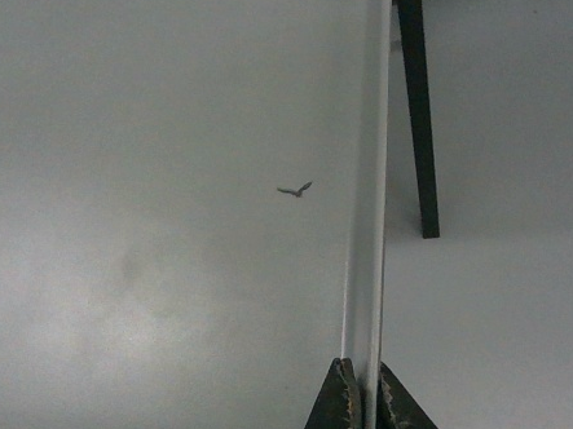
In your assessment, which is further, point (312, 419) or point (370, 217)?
point (370, 217)

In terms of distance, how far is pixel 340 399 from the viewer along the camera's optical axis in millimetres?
81

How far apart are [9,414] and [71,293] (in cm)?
3.1

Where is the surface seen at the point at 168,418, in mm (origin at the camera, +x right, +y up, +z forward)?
(-25, -44, 110)

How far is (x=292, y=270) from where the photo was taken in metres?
0.118

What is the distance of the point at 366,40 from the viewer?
0.471ft

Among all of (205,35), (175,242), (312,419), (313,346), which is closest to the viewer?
(312,419)

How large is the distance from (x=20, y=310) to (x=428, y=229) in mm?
970

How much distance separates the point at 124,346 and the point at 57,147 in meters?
0.068

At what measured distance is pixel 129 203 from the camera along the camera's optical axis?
0.458 feet

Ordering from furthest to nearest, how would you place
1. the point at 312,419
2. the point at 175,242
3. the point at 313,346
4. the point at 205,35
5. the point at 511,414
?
the point at 511,414 > the point at 205,35 > the point at 175,242 > the point at 313,346 > the point at 312,419

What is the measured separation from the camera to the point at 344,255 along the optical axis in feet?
0.382

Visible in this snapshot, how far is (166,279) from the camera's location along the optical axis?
0.126 meters

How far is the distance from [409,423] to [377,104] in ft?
0.272

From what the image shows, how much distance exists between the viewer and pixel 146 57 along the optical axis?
165mm

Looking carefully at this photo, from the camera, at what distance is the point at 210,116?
14.7 centimetres

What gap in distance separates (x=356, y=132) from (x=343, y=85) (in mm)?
16

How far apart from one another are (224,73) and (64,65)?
0.187ft

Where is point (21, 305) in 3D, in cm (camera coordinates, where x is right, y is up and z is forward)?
(-6.8, -2.3, 13.4)

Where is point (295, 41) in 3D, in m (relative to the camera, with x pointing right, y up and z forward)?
(0.003, 0.049, 0.151)

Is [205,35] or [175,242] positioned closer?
[175,242]

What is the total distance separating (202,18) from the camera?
166mm

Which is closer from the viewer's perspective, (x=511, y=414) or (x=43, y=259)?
(x=43, y=259)
